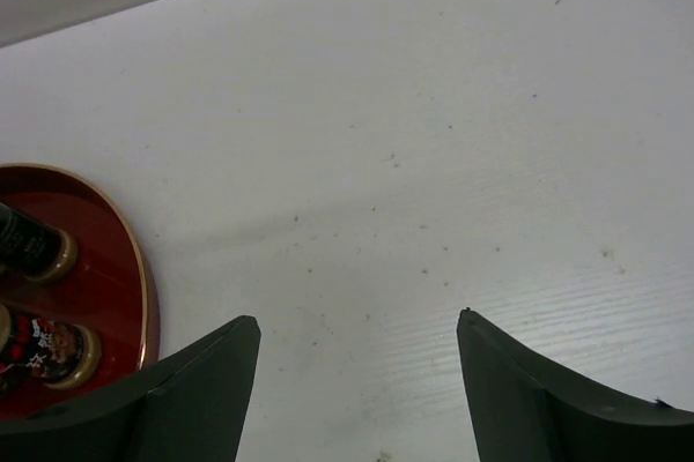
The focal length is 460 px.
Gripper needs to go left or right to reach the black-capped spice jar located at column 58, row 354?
Left
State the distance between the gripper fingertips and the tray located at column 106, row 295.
23.5 cm
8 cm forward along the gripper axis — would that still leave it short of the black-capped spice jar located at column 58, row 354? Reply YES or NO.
NO
